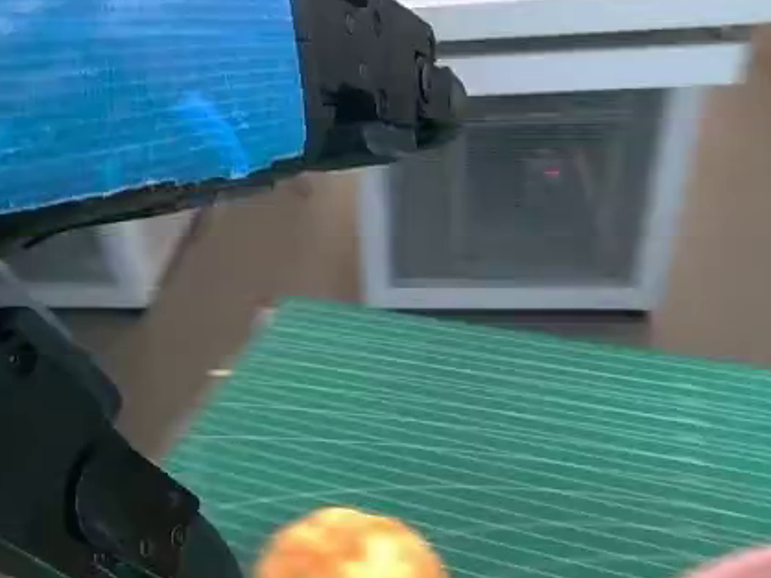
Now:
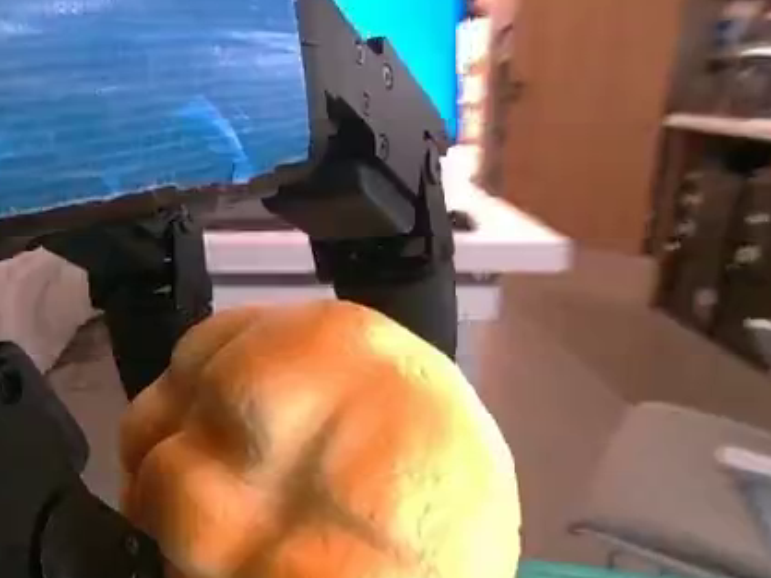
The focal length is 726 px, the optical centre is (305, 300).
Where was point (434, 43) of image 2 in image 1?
out of view
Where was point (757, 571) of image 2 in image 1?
out of view
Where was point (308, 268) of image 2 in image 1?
[509, 33]
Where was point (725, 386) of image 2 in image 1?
out of view
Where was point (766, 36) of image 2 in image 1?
out of view
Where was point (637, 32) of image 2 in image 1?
out of view
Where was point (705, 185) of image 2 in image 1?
out of view
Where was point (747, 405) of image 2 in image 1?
out of view
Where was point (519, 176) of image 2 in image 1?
out of view
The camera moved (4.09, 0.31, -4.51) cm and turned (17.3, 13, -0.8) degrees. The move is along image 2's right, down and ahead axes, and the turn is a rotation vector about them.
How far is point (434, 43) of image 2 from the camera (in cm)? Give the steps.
Match in image 1: out of view, so can't triangulate
Depth by eye ~ 126.1 cm
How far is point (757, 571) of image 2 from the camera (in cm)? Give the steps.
Match in image 1: out of view, so can't triangulate
Depth by eye ~ 86.2 cm
